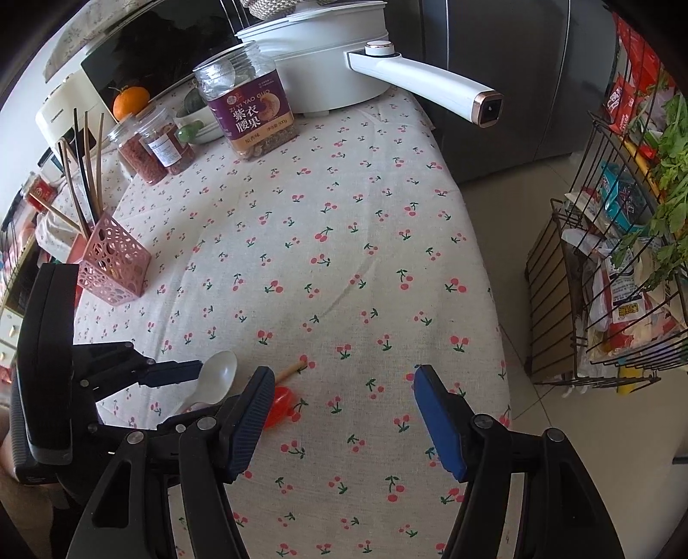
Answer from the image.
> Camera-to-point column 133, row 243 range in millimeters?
Approx. 247 mm.
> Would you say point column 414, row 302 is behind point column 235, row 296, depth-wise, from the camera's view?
No.
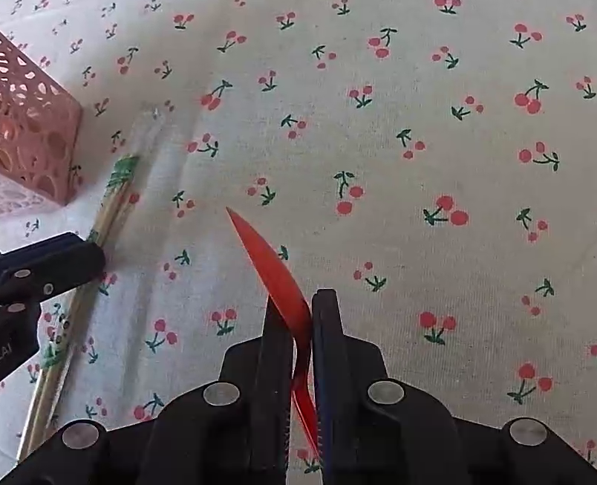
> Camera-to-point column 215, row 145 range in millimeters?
Approx. 208 mm.
